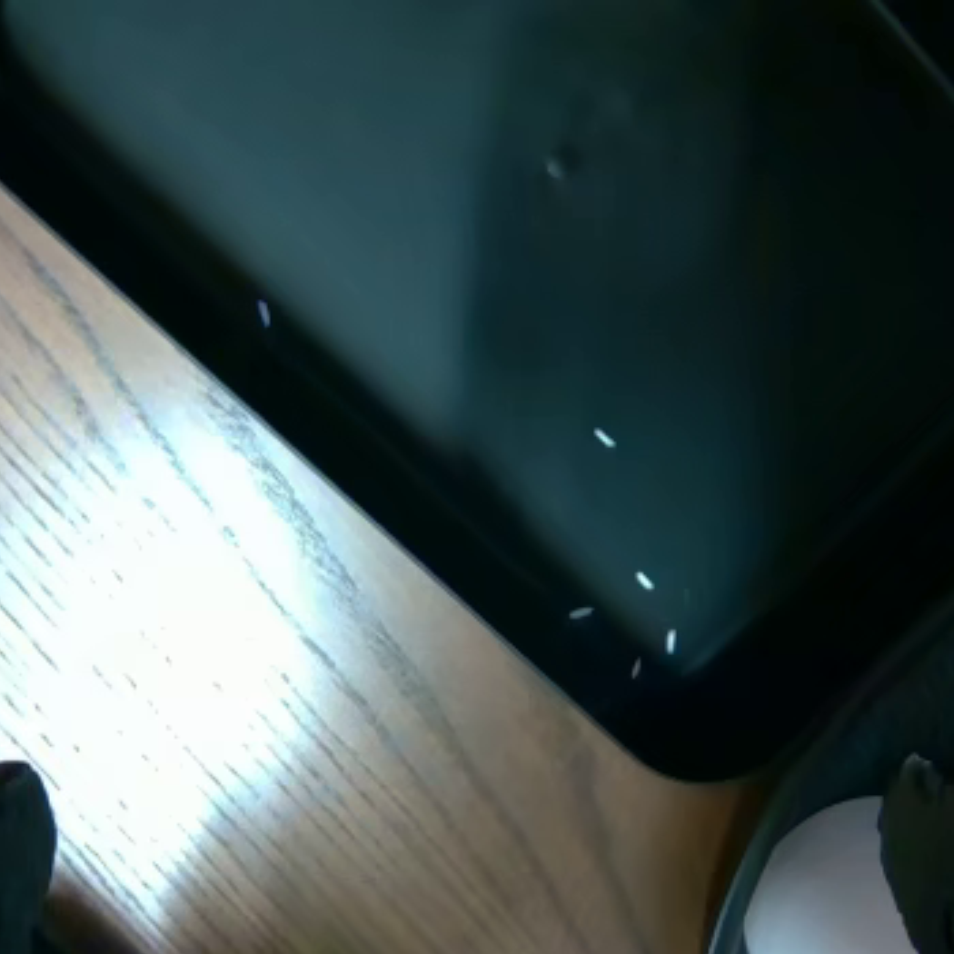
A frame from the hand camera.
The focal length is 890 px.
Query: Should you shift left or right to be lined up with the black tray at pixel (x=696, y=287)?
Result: Pretty sure it's right.
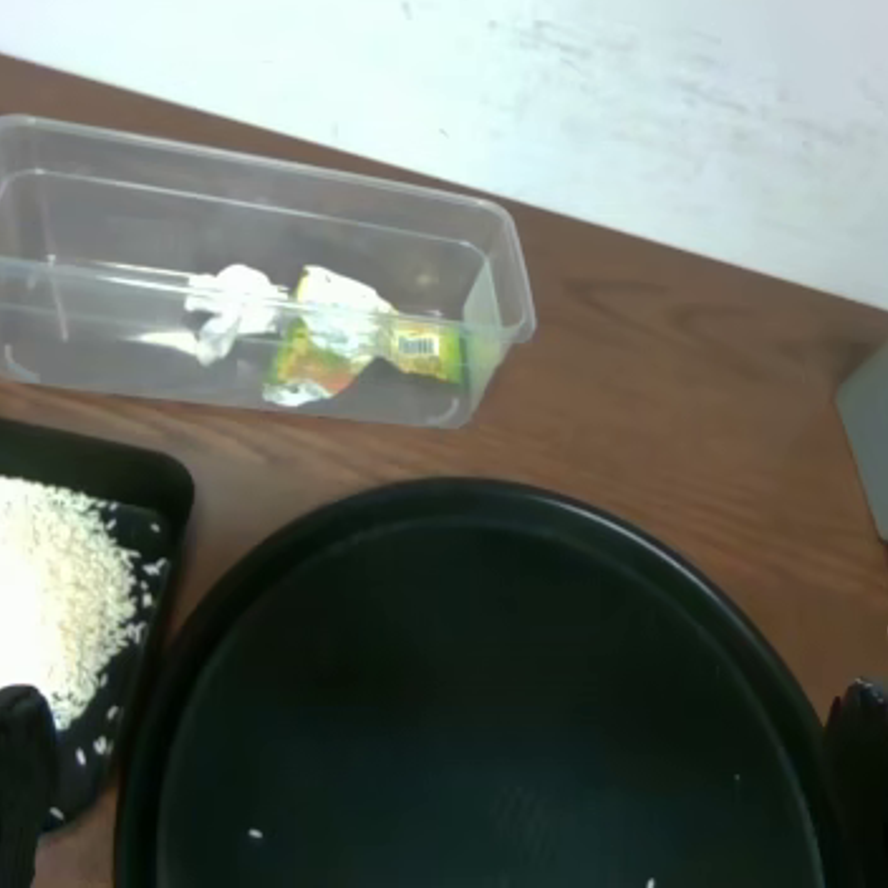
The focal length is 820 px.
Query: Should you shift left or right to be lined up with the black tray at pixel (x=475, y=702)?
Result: Pretty sure it's right.
